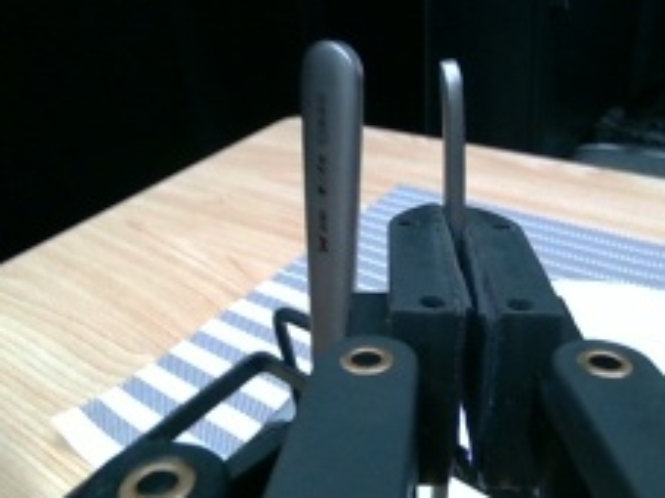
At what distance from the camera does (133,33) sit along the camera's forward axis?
49.87 inches

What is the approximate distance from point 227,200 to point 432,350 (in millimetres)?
470

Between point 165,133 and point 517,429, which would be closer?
point 517,429

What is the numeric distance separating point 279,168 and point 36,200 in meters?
0.811

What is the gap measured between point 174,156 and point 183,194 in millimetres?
905

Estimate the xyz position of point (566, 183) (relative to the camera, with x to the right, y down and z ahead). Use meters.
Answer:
(0.181, -0.051, 0.474)

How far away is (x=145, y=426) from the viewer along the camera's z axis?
330 mm

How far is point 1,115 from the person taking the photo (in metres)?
1.131

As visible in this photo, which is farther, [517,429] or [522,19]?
[522,19]

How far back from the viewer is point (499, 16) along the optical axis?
56.08 inches

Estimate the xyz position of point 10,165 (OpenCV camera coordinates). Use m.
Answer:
(-0.560, -0.148, 1.165)

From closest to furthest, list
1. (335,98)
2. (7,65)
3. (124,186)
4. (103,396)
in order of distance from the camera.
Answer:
(335,98)
(103,396)
(7,65)
(124,186)

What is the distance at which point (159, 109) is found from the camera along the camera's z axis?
135.8cm

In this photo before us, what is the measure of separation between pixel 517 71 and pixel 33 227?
1089 millimetres

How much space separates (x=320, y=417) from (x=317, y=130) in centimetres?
6.3

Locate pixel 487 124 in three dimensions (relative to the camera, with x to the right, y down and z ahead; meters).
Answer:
(0.396, -0.317, 1.579)

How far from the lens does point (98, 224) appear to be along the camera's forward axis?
1.737ft

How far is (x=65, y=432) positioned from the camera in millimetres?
337

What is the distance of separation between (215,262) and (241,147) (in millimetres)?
203

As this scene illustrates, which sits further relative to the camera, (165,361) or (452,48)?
(452,48)

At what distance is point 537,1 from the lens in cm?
136.4

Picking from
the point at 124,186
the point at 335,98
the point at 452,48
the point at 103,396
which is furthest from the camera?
the point at 452,48

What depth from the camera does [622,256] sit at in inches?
15.17
